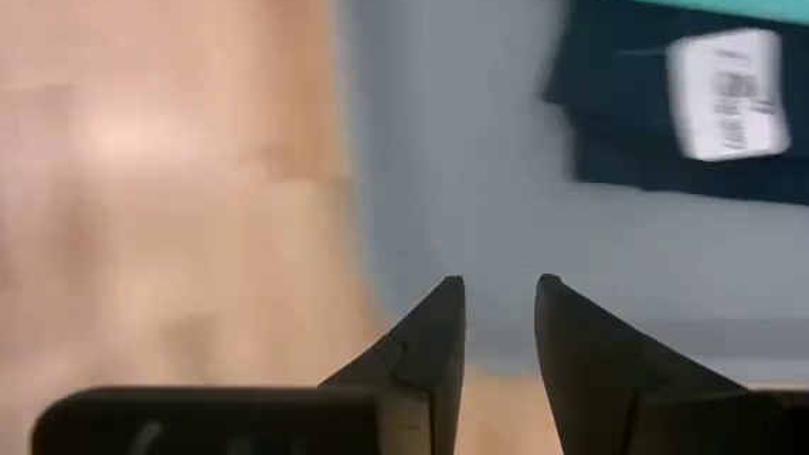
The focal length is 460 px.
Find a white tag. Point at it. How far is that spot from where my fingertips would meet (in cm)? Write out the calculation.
Where the fingertips would meet: at (500, 292), depth ≈ 10.9 cm
White tag: at (723, 64), depth ≈ 18.9 cm
Forward = object depth − fingertip depth = 18.9 − 10.9 = 8.0 cm
Right of the fingertips ≈ 10.0 cm
Down from the fingertips ≈ -8.0 cm
Straight-line distance = √(forward² + right² + down²) = √(8.0² + 10.0² + (-8.0)²) = 15.1 cm
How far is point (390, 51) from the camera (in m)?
0.23
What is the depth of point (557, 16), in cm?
21.1
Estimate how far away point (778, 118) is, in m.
0.19
